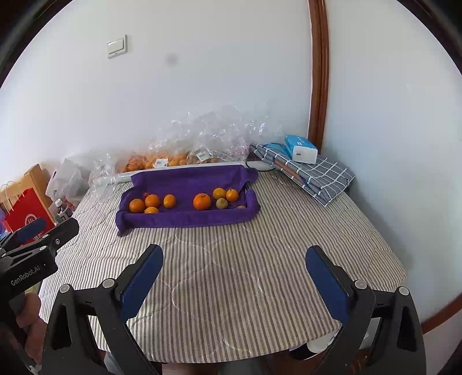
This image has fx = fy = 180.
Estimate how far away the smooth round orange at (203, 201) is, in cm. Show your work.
True size ≈ 4.3 cm
Edges: (193, 201), (211, 201)
Size in the image = 211 − 193 = 18 px
Depth = focal length × true size ÷ size in the image = 180 × 4.3 ÷ 18 = 43.0 cm
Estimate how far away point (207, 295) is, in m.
0.263
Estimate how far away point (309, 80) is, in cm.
59.3
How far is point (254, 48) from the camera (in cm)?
50.0
